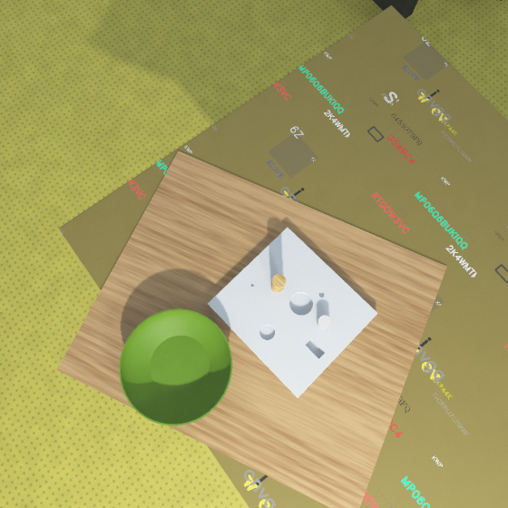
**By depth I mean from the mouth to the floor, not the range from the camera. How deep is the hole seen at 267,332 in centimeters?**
0.6

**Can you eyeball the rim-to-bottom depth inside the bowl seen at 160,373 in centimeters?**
3.4

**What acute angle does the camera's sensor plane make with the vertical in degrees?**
76

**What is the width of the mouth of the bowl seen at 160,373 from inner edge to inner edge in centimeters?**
15.6

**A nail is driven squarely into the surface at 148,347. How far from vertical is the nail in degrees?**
30

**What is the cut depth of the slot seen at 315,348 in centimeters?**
1.1

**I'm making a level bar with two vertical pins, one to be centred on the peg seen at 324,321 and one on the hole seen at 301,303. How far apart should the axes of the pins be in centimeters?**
4.4

